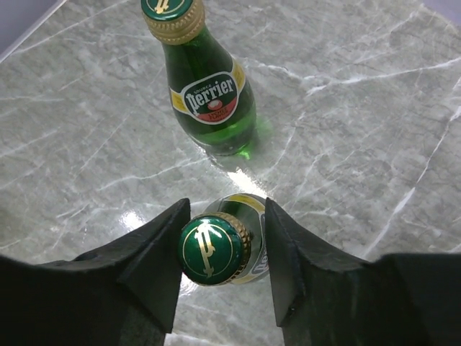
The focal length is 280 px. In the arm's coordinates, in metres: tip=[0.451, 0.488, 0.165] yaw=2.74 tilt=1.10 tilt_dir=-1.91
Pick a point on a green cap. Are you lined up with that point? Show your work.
Green cap: pixel (215, 244)
Spot straight below the gripper: (228, 208)
Error right in the image ≈ 0.003 m
Error up in the image ≈ -0.018 m
Image right, in the arm's axes = (cos(yaw), sin(yaw)) = (cos(2.74), sin(2.74)) = (-0.920, 0.391)
Image up, in the arm's axes = (-sin(yaw), cos(yaw)) = (-0.391, -0.920)
Move = error right × image right + error up × image up = 0.003 × (-0.920, 0.391) + (-0.018) × (-0.391, -0.920) = (0.004, 0.018) m
Target = tip + move = (0.451, 0.488) + (0.004, 0.018) = (0.455, 0.506) m
Distance to move = √(0.004² + 0.018²) = 0.018 m
Lined up (within 0.02 m)? 0.018 < 0.02, so yes
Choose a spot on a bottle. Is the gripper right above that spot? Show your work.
Bottle: pixel (212, 97)
Spot straight below the gripper: (228, 208)
Error right in the image ≈ -0.012 m
Error up in the image ≈ 0.072 m
Image right, in the arm's axes = (cos(yaw), sin(yaw)) = (cos(2.74), sin(2.74)) = (-0.920, 0.391)
Image up, in the arm's axes = (-sin(yaw), cos(yaw)) = (-0.391, -0.920)
Move = error right × image right + error up × image up = -0.012 × (-0.920, 0.391) + 0.072 × (-0.391, -0.920) = (-0.017, -0.071) m
Target = tip + move = (0.451, 0.488) + (-0.017, -0.071) = (0.434, 0.417) m
Distance to move = √((-0.017)² + (-0.071)²) = 0.073 m
Lined up (within 0.02 m)? 0.073 ≥ 0.02, so no
